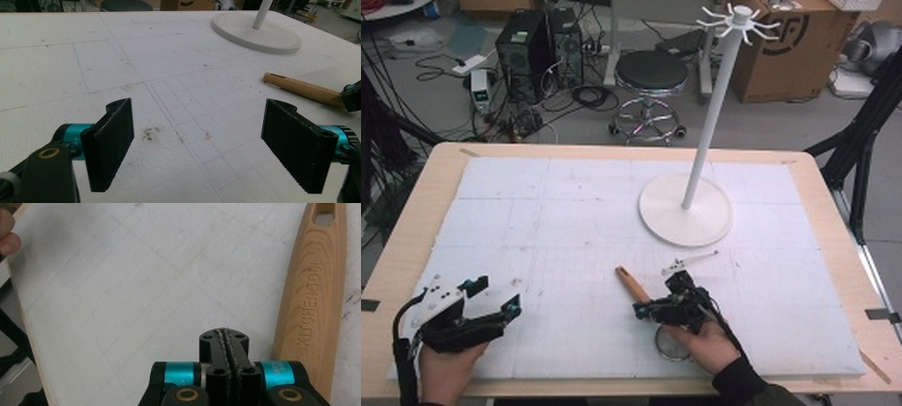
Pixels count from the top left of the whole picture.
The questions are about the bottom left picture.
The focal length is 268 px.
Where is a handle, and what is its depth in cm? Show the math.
Location: (318, 287)
Edges: (284, 290), (342, 298)
Apparent size = √((342 - 284)² + (298 - 290)²) = 59 px
Physical size ≈ 2.2 cm
Depth = focal length × physical size / apparent size = 268 × 2.2 / 59 = 10.0 cm
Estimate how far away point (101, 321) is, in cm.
18.9
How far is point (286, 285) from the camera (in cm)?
11.4
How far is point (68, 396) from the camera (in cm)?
17.6
